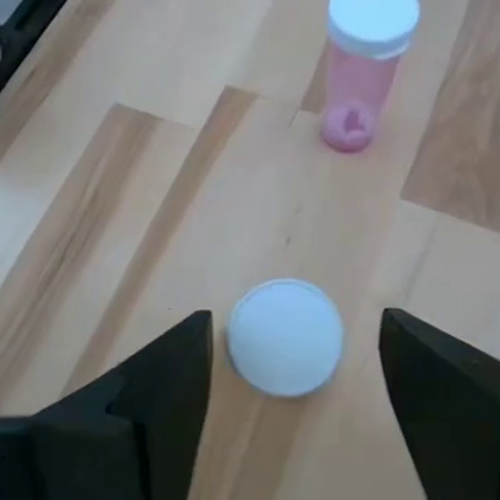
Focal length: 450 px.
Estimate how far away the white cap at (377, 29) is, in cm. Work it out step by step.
True size ≈ 2.4 cm
Endpoints: (328, 29), (413, 29)
Apparent size = 413 − 328 = 85 px
Depth = focal length × true size / apparent size = 450 × 2.4 / 85 = 12.7 cm
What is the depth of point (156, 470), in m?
0.07
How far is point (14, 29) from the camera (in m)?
0.21
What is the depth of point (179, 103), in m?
0.20
